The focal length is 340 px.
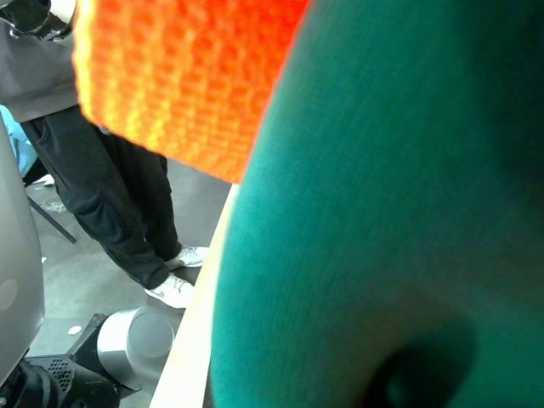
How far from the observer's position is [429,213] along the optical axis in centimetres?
4.6

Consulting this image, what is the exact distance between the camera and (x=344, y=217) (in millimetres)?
44

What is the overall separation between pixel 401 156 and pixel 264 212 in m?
0.02

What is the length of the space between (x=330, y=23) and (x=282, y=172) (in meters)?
0.02

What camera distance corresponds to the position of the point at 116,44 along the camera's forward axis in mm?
48

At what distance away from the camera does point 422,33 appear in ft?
0.13

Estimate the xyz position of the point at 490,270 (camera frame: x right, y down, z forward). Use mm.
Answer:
(34, 10, 50)

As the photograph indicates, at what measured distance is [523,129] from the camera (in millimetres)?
44

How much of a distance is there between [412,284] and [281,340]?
2.1 centimetres

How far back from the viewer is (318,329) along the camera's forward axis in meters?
0.05

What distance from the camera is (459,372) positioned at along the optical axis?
0.06 m

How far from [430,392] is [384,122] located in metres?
0.05

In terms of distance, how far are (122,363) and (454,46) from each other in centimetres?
38.4

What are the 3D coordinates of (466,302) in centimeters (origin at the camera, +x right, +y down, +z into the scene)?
(3.2, 1.6, 5.3)

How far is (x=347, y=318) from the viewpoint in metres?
0.05

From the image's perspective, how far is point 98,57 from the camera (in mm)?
49

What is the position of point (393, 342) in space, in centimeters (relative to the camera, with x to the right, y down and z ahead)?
(2.1, 2.3, 5.6)
